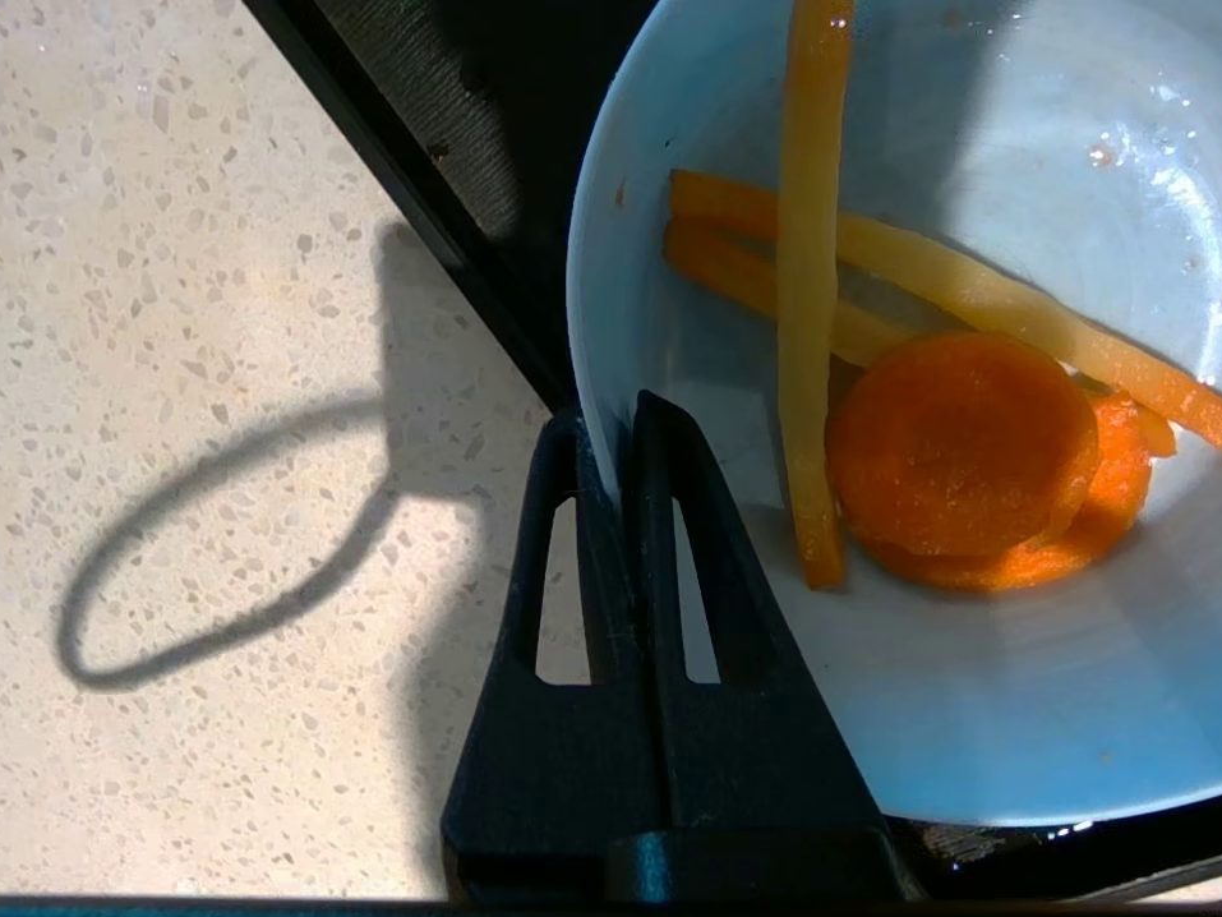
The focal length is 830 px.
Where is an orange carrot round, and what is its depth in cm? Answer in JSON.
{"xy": [962, 425], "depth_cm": 14.0}
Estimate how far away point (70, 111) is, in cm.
17.2
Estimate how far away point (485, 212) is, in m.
0.159
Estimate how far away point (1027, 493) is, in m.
0.138
